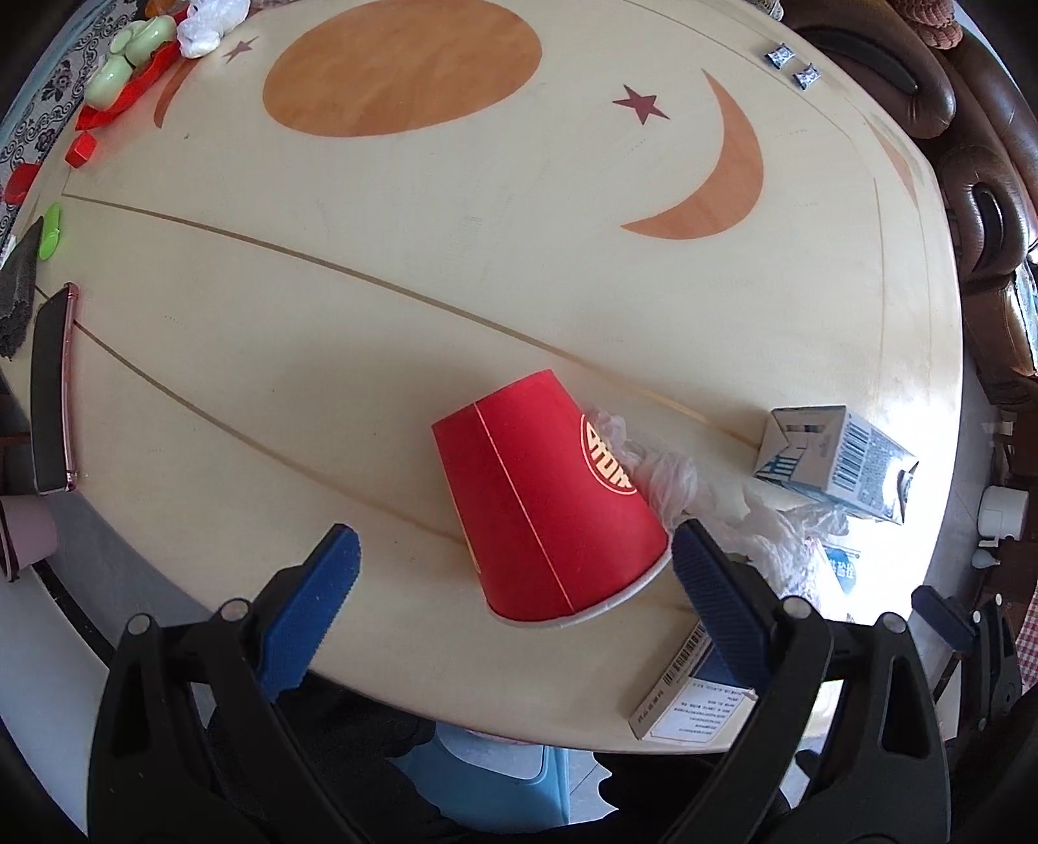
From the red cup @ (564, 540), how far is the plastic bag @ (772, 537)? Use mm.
87 millimeters

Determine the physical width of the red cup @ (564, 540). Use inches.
2.5 inches

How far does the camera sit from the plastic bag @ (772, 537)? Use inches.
5.2 inches

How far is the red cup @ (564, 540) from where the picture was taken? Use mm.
131 millimeters

